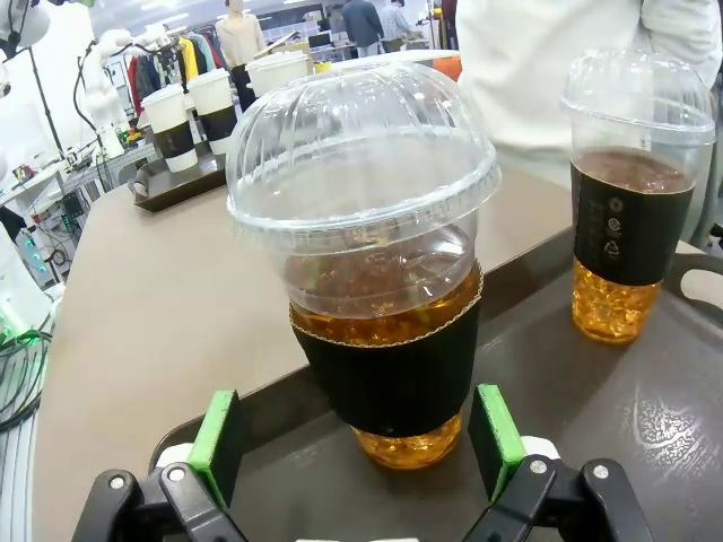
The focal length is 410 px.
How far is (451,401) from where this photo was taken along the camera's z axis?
164 millimetres

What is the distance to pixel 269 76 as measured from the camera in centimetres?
62.2

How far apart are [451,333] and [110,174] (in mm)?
2458

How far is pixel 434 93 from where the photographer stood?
113 millimetres

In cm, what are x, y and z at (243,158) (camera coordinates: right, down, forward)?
(-3.6, -3.8, 11.8)

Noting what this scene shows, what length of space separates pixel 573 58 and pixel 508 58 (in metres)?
0.089

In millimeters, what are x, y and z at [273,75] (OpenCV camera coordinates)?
(-149, -350, 619)

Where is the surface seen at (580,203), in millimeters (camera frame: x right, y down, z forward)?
(122, -44, 204)

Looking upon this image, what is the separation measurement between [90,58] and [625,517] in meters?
2.671

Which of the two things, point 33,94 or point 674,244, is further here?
point 33,94

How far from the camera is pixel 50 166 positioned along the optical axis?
1863 mm

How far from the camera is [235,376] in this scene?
27.7 cm

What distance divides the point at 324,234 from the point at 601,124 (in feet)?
0.483

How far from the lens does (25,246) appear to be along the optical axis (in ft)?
7.596

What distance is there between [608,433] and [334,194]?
0.194 meters

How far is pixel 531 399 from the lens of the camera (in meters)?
0.217

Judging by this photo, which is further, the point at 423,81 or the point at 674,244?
the point at 674,244

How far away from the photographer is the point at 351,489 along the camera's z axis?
0.635 ft

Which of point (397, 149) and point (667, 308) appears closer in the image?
point (397, 149)

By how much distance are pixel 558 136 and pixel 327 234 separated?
0.484 m

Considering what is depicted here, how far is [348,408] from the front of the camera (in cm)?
16.4

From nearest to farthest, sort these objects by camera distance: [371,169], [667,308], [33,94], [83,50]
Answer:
[371,169] < [667,308] < [33,94] < [83,50]

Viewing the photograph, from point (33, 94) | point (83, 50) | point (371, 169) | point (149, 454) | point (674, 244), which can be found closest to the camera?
point (371, 169)
